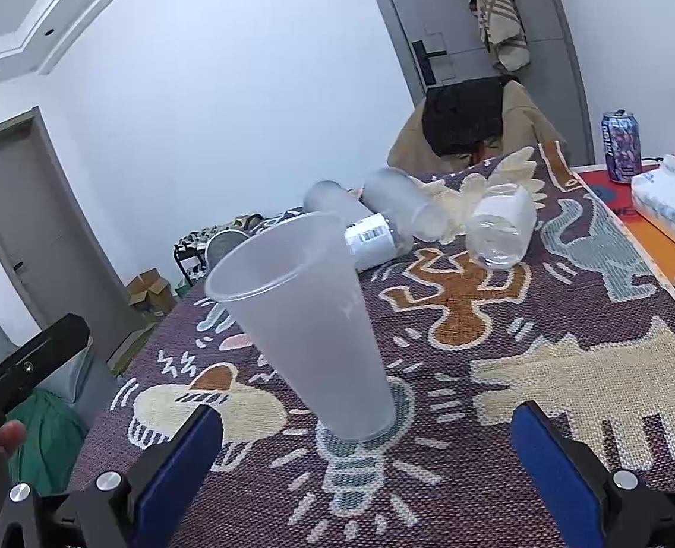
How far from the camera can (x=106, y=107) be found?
1.980m

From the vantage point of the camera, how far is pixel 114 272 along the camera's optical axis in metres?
2.627

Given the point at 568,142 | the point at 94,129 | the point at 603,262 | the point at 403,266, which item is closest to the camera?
the point at 603,262

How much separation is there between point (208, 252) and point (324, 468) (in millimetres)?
443

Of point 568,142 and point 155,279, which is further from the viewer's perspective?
point 155,279

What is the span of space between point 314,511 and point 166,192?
8.024ft

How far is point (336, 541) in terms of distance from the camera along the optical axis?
0.184 meters

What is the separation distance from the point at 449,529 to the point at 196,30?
232.5cm

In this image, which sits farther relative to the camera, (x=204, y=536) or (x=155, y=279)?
(x=155, y=279)

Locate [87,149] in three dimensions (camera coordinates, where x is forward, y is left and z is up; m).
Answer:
(2.174, 1.907, 0.972)

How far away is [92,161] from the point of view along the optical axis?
222.6 cm

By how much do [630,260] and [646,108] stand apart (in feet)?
3.806

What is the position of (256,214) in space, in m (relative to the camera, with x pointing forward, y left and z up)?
(2.136, 0.487, 0.358)

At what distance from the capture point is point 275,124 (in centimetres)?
188.1

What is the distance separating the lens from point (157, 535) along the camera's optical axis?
63 millimetres

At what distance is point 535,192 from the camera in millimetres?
508

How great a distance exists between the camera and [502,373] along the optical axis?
0.251 m

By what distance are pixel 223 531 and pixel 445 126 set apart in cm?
113.3

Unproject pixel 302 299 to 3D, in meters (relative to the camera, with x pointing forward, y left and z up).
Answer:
(0.177, 0.017, -0.012)

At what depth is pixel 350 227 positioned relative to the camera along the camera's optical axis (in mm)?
456

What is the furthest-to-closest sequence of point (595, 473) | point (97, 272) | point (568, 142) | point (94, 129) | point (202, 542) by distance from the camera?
1. point (97, 272)
2. point (94, 129)
3. point (568, 142)
4. point (202, 542)
5. point (595, 473)

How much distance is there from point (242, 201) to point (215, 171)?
0.256 meters

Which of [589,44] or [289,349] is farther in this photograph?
[589,44]
